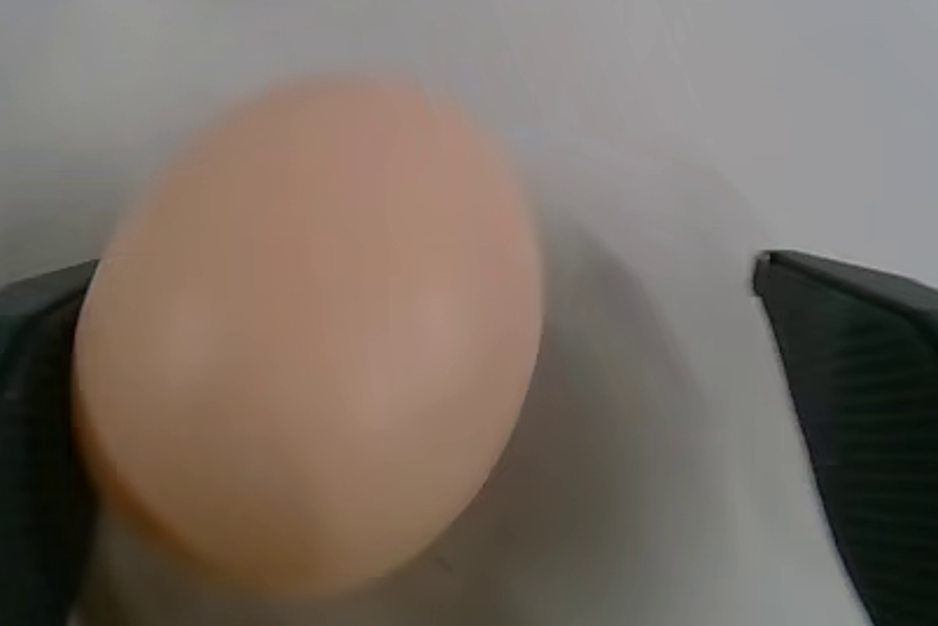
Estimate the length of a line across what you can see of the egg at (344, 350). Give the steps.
Physical span ≈ 4.0 cm
Opposite edges: (122, 220), (505, 444)
Span in the image = √((505 − 122)² + (444 − 220)²) = 444 px
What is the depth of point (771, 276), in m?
0.094
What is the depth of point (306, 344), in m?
0.072
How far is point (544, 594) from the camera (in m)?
0.092
